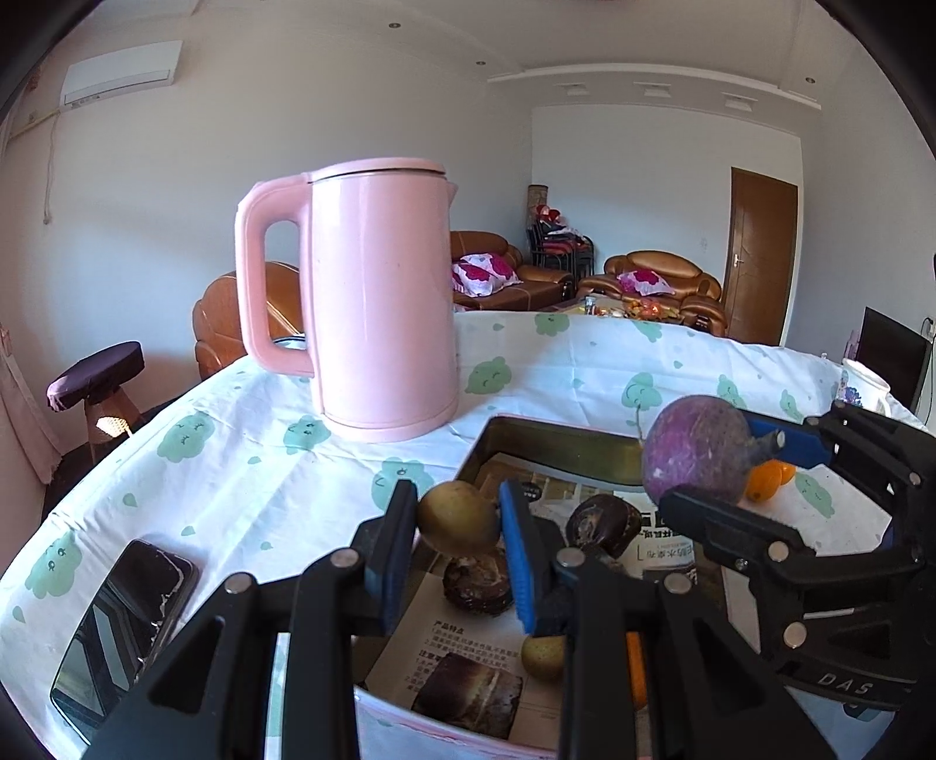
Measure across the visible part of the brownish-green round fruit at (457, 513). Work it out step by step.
True size ≈ 2.5 cm
Opposite edges: (456, 480), (459, 556)
Size in pixels = √((459 − 456)² + (556 − 480)²) = 76 px
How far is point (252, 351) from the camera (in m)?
0.254
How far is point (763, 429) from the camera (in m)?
0.110
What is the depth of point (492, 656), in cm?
13.6
